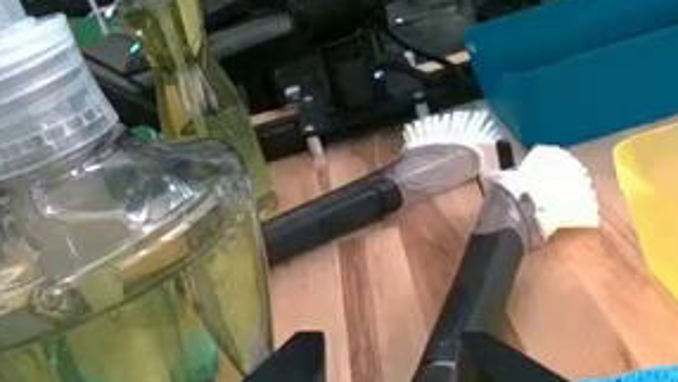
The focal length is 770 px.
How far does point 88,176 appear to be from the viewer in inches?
5.00

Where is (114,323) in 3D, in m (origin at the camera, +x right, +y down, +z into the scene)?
(-0.035, 0.021, 0.118)

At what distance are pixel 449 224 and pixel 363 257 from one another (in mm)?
59

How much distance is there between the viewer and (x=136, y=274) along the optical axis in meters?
0.118

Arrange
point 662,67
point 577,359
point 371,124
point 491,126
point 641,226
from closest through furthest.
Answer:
1. point 577,359
2. point 641,226
3. point 662,67
4. point 491,126
5. point 371,124

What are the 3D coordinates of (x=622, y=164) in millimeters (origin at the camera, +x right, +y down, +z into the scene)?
(144, -13, 394)

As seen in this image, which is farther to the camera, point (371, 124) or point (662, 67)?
point (371, 124)

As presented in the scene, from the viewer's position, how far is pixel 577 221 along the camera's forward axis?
1.470 ft

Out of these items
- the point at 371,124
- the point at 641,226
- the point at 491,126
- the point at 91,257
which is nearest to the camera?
the point at 91,257

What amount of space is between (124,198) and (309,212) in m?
0.392

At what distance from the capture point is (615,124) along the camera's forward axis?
1.909ft

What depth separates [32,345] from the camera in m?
0.115

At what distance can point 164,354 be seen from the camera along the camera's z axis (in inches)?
4.79

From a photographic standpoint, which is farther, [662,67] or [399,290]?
[662,67]

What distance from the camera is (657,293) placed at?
1.227ft

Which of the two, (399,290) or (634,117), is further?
(634,117)

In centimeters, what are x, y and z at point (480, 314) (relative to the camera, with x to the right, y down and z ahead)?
(6.7, 5.9, 36.2)

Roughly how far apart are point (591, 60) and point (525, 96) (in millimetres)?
52

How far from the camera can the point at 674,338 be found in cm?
34.0

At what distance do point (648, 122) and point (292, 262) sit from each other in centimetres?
29.1

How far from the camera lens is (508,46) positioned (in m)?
0.721

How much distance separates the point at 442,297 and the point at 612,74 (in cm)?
25.0
